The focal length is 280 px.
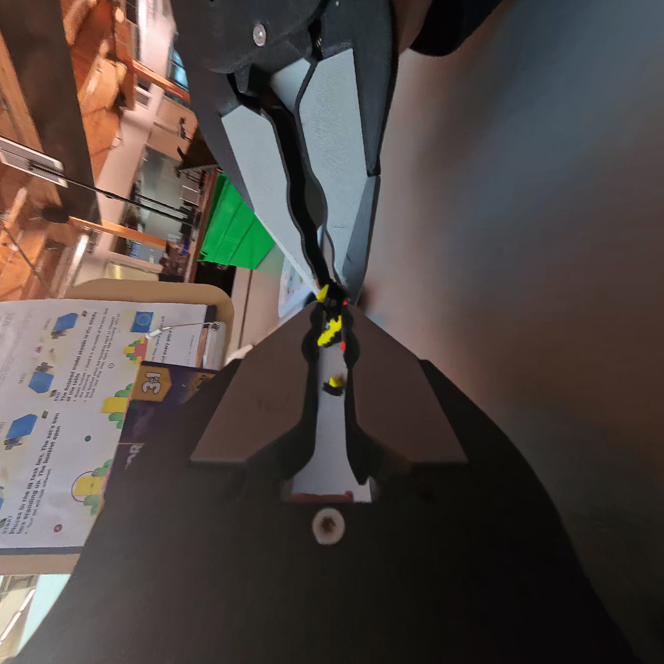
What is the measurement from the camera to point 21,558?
0.28 m

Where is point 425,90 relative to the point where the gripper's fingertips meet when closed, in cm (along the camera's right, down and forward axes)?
(7.0, -16.7, 5.7)

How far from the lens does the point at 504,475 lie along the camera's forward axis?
0.06 meters

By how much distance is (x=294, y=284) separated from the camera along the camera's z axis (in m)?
0.34

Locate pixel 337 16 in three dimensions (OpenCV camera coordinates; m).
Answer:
(0.002, -0.108, 0.095)

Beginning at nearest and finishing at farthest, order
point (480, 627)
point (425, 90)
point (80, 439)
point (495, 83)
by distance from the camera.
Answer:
point (480, 627), point (495, 83), point (425, 90), point (80, 439)

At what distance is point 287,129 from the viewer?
0.13m

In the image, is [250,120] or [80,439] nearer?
[250,120]

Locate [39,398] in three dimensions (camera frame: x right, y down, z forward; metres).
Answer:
(-0.351, 0.080, 0.334)

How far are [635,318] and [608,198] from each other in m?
0.05

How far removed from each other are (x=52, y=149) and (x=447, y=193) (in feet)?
21.32

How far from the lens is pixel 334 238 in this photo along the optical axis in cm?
13.1

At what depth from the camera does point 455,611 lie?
0.04 meters

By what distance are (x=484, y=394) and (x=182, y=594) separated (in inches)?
4.88

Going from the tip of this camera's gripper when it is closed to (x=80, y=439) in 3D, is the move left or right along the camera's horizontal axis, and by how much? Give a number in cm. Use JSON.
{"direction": "left", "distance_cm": 29.0}

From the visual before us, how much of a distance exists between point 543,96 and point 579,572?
0.18 meters

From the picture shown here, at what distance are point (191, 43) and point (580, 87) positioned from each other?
16.3 cm

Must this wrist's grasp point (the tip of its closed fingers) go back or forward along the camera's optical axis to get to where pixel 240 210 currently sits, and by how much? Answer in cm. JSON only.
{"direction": "forward", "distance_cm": 23.9}

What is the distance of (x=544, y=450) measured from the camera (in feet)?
0.34

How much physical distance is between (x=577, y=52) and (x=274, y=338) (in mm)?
181

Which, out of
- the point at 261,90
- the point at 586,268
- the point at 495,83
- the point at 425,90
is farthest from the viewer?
the point at 425,90

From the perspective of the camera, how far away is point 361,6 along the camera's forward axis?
0.09 meters

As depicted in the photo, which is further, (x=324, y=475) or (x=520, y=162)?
(x=324, y=475)

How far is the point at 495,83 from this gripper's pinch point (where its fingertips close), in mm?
155

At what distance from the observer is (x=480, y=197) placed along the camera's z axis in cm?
14.9

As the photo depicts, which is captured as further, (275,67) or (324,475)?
(324,475)

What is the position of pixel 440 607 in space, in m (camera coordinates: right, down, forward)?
(0.016, 0.041, 0.041)
